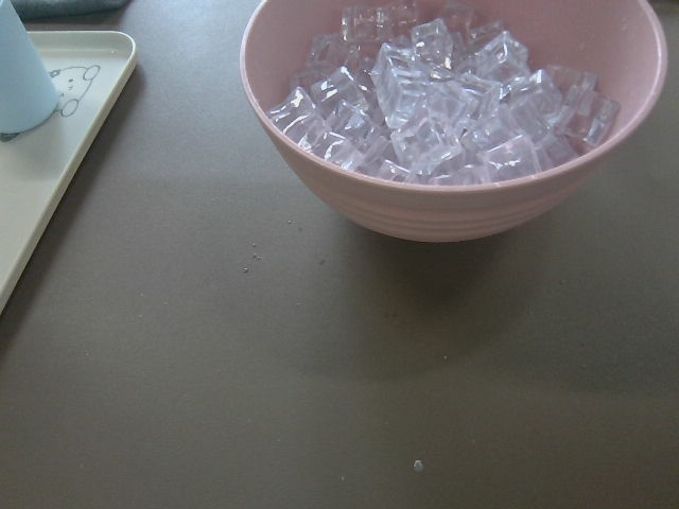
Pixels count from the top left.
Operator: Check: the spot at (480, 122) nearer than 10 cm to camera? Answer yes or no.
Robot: no
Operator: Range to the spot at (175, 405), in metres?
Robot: Close to 0.261 m.
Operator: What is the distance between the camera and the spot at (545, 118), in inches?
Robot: The depth is 10.0 in.
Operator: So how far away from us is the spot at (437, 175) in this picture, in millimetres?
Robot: That's 230 mm.
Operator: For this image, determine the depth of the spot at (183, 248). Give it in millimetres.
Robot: The spot at (183, 248) sits about 314 mm away.
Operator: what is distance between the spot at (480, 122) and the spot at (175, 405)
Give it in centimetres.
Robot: My estimate is 21.6 cm.
